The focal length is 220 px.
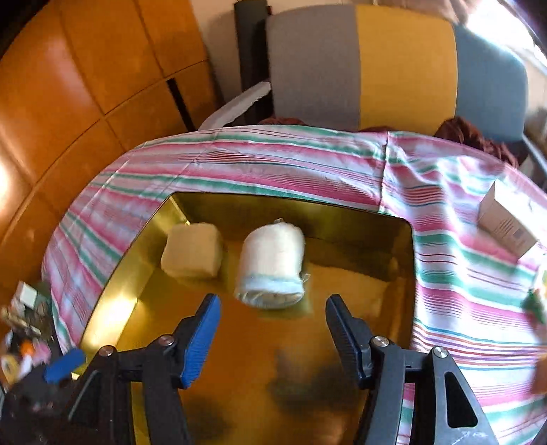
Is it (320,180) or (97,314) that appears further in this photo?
(320,180)

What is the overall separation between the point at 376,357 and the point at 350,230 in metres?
0.142

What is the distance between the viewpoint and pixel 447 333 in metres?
0.127

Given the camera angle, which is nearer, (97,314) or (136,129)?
(97,314)

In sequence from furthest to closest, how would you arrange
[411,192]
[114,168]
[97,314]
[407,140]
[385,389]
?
[114,168] → [407,140] → [411,192] → [97,314] → [385,389]

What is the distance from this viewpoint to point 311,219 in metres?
0.206

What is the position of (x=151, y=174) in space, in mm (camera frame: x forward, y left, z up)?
(425, 272, 114)

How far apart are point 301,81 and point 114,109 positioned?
0.774 metres

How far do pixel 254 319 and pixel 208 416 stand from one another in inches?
4.22

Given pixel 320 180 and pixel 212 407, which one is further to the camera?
pixel 320 180

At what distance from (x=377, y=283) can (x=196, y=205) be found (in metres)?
0.218

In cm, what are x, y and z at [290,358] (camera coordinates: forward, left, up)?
(15.3, -1.5, -11.1)

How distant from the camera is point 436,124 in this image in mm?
572

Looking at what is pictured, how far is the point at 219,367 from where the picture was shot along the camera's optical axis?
15.7 cm

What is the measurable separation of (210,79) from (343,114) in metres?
0.846

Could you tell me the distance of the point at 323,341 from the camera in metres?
0.157

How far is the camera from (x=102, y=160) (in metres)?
0.645

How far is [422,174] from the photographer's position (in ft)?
0.817

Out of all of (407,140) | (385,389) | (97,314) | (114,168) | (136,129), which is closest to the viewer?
(385,389)

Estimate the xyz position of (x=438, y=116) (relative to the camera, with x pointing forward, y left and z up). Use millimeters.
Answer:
(551, -602, 406)

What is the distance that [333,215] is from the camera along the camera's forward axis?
0.191 m

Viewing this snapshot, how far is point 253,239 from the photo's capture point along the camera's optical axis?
187mm

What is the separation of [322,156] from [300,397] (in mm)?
311
